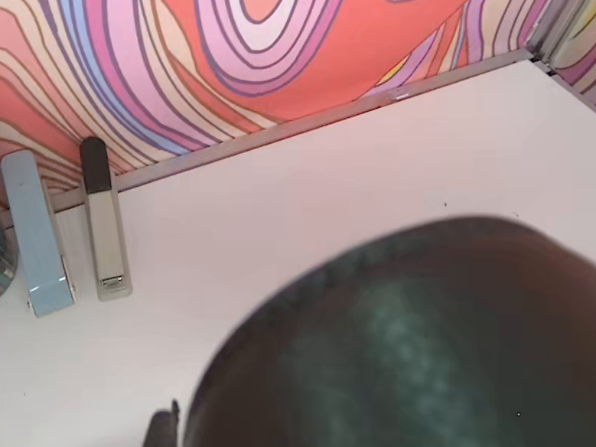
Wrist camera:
<question>What's the depth to pixel 443,115 in centimetres?</question>
<answer>around 68.2 cm</answer>
<question>Length of the straight line joining pixel 115,400 and pixel 84,350 in centimetres?</question>
<answer>around 5.0 cm</answer>
<question>Estimate depth: pixel 84,350. Answer in centimetres.</question>
<answer>around 43.8 cm</answer>
<question>Between pixel 443,115 and pixel 153,50, what's the distance in centimetres?</question>
<answer>around 37.6 cm</answer>
